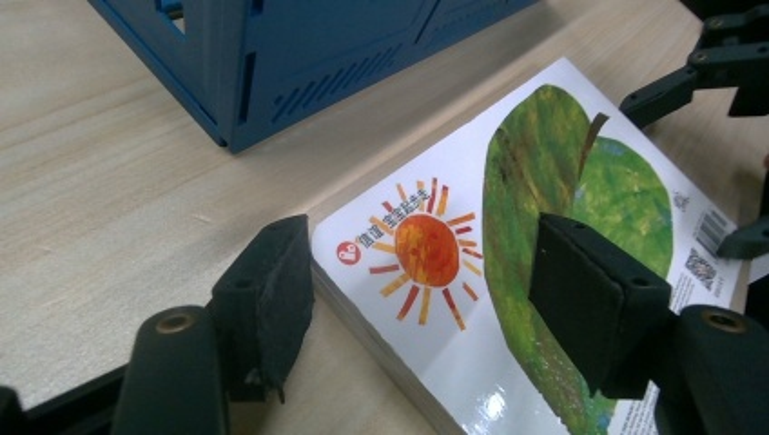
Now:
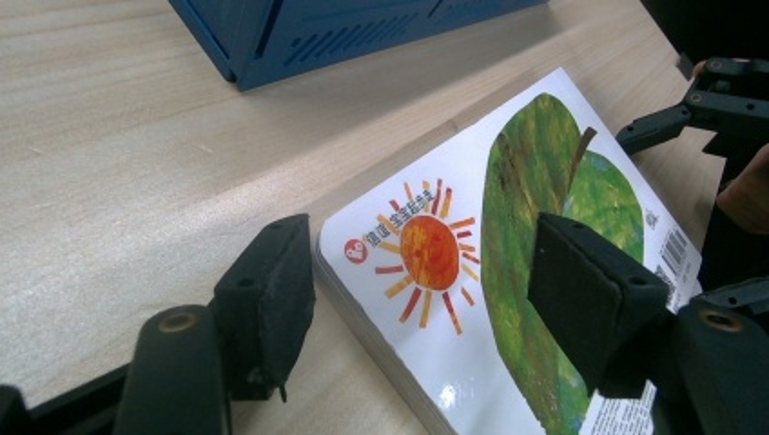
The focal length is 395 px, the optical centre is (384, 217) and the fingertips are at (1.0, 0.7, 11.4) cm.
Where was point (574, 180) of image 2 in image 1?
[584, 168]
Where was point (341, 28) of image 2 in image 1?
[323, 76]
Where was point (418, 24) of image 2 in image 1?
[405, 53]
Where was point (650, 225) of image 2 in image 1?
[679, 207]
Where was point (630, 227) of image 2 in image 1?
[654, 211]
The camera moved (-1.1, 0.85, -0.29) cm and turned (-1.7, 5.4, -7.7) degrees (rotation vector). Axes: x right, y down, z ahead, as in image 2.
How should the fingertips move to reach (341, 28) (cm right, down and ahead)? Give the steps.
Match in image 1: (323, 76)
Lens distortion: small
With the camera's turn undone = (323, 76) rotated by (1.7, -5.4, 7.7) degrees = (304, 50)
Shift in x = 304 - 341 = -37 px
Pixels from centre = 304 - 384 = -80 px
Depth = (focal length · move right - pixels from centre · move ahead) / shift = (395 · (-1.1) - (-80) · (-0.29)) / (-37) = (-434.5 - 23.2) / (-37) = -457.7 / (-37) = 12.4 cm
Right of the camera = (x - centre x) · depth / focal length = (341 - 384) · 12.4 / 395 = -1.3 cm
Down from the camera = (y - centre y) · depth / focal length = (28 - 217) · 12.4 / 395 = -5.9 cm
From the fingertips = (right, down, depth) - fingertips = (-1.3, -5.9, 12.4) - (1.0, 0.7, 11.4) = (-2.3, -6.6, 1.0) cm
Between the fingers? no
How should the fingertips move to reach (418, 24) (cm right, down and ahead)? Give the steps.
Match in image 1: (405, 53)
Lens distortion: small
With the camera's turn undone = (405, 53) rotated by (1.7, -5.4, 7.7) degrees = (391, 42)
Shift in x = 391 - 418 = -27 px
Pixels from centre = 391 - 384 = 7 px
Depth = (focal length · move right - pixels from centre · move ahead) / shift = (395 · (-1.1) - 7 · (-0.29)) / (-27) = (-434.5 - (-2.03)) / (-27) = -432.47 / (-27) = 16.0 cm
Right of the camera = (x - centre x) · depth / focal length = (418 - 384) · 16.0 / 395 = 1.4 cm
Down from the camera = (y - centre y) · depth / focal length = (24 - 217) · 16.0 / 395 = -7.8 cm
From the fingertips = (right, down, depth) - fingertips = (1.4, -7.8, 16.0) - (1.0, 0.7, 11.4) = (0.4, -8.5, 4.6) cm
Between the fingers? no
